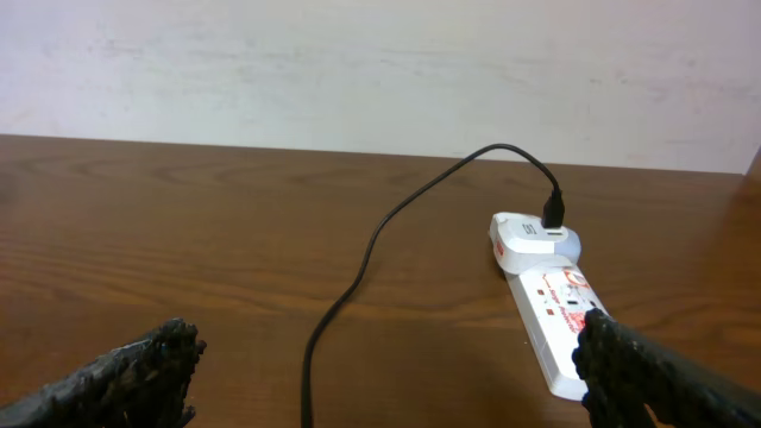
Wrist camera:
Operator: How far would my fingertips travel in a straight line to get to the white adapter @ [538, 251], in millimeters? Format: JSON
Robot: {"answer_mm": 275}
